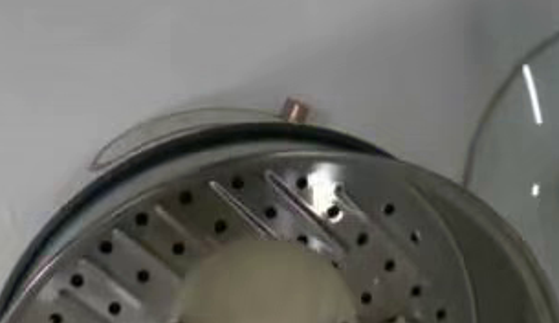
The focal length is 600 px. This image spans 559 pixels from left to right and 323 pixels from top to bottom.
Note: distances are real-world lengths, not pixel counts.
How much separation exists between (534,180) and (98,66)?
37.7 centimetres

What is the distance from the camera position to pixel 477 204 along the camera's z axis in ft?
0.885

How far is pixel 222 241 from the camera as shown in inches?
12.31

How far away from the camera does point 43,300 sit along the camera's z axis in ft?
0.952

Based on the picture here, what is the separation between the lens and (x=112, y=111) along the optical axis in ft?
1.399

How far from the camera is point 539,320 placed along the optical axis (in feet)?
1.000

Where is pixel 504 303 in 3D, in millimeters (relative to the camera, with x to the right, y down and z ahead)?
(126, 80, 342)

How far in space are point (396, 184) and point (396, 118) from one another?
16.3 centimetres

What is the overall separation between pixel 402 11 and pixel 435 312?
0.780ft

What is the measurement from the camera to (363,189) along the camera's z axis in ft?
1.084

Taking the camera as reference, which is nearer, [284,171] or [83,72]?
[284,171]

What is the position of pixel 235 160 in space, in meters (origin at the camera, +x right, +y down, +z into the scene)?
(-0.018, 0.000, 0.246)

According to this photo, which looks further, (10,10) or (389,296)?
(10,10)

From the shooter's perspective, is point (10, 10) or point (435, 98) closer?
point (10, 10)

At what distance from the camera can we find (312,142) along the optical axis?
281 mm

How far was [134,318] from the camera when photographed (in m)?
0.305

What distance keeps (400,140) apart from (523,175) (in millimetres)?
123
